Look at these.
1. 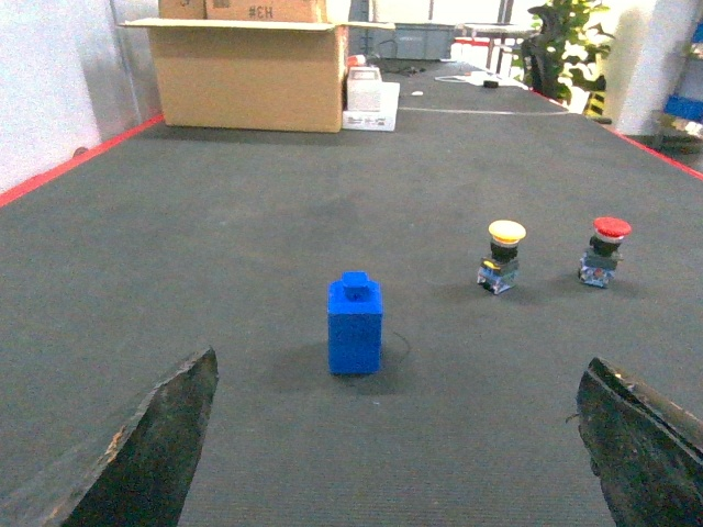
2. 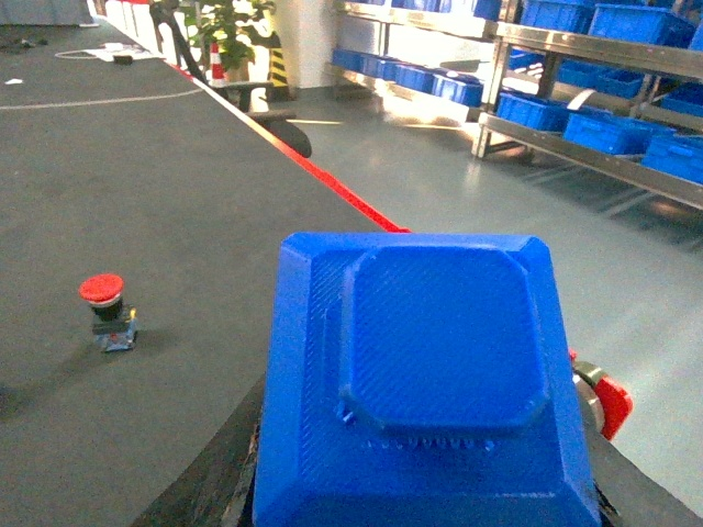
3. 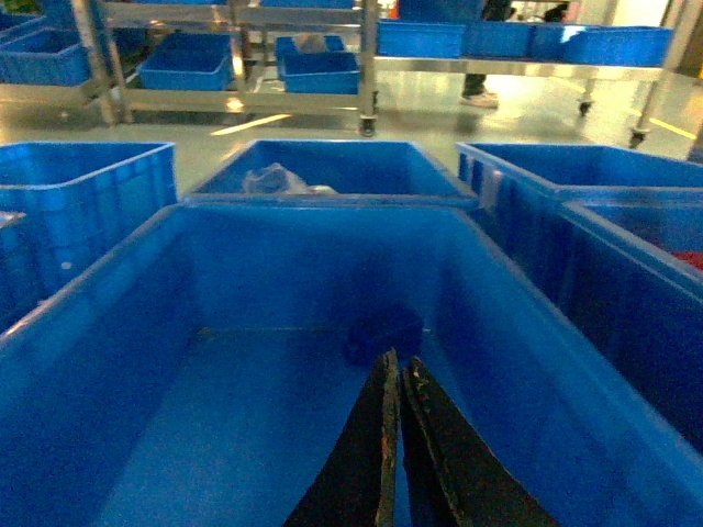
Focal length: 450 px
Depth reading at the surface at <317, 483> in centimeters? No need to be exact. 6
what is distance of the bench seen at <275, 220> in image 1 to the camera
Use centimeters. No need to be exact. 68
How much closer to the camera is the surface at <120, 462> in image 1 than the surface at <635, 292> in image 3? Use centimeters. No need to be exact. 32
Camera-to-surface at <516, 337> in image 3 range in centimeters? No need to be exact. 31
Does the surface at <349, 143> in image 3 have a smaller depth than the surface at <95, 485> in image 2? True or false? False
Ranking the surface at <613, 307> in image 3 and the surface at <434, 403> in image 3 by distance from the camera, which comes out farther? surface at <613, 307> in image 3
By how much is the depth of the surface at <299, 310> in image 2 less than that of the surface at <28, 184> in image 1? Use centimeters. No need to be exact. 73
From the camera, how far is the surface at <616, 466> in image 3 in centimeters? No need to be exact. 20
